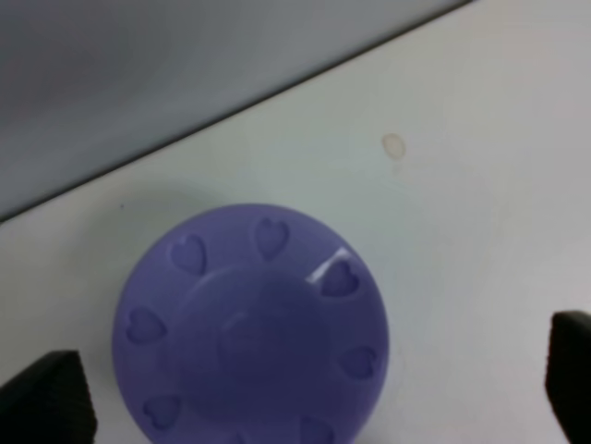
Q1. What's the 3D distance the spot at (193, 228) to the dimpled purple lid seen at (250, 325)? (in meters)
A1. It's about 0.028 meters.

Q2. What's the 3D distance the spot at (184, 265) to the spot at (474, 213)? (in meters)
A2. It's about 0.106 meters.

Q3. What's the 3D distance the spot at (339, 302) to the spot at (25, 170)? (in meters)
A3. It's about 0.103 meters.

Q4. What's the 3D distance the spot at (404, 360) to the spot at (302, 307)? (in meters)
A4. It's about 0.063 meters.

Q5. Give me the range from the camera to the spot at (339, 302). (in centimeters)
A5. About 14.3 centimeters.

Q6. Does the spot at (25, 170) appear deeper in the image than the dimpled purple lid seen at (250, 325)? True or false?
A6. True.

